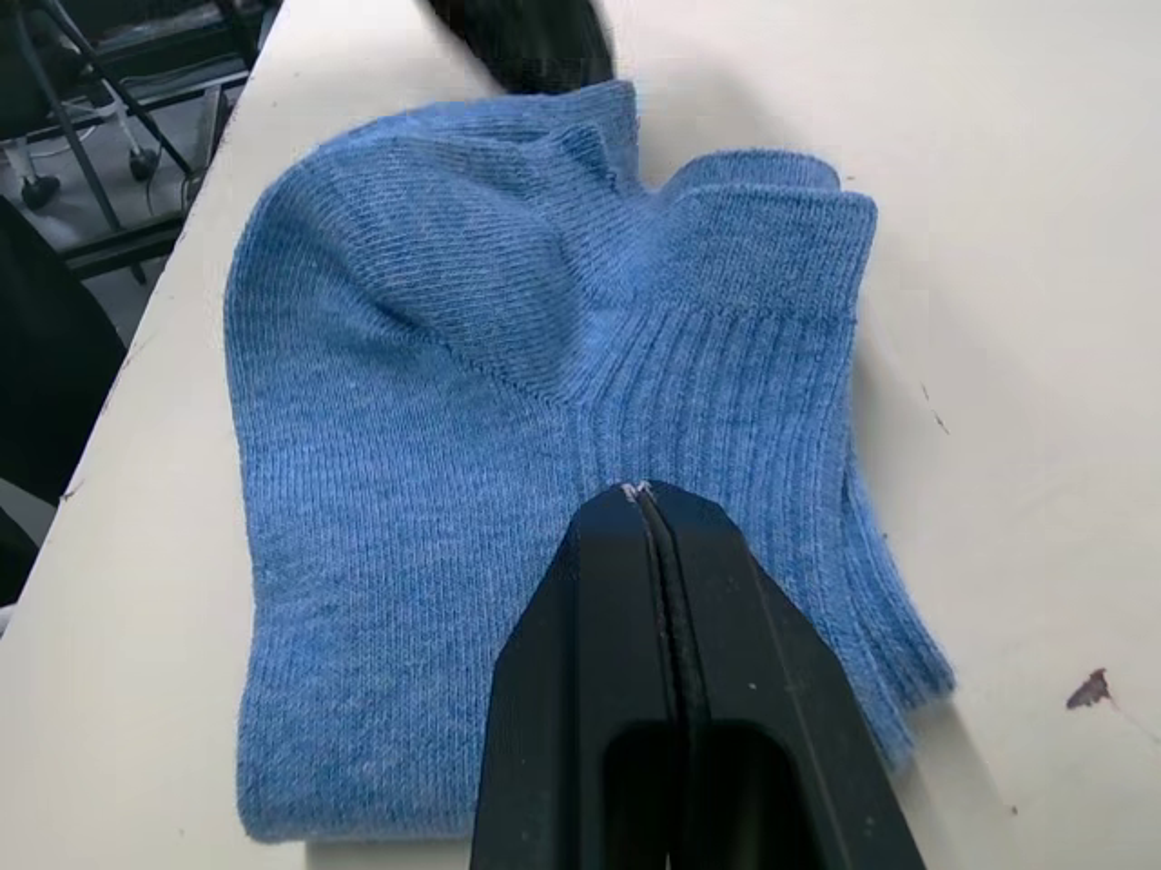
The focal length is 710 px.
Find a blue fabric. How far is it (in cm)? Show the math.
Position in the image: (481, 330)
Opposite edges: (245, 503), (848, 405)
Size in pixels = √((848 - 245)² + (503 - 405)²) = 611 px
Physical size ≈ 9.5 cm
Distance = focal length · physical size / size in pixels = 710 · 9.5 / 611 = 11.0 cm
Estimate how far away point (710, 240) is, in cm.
12.6
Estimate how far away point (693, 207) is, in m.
0.127
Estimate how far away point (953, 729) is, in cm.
9.5
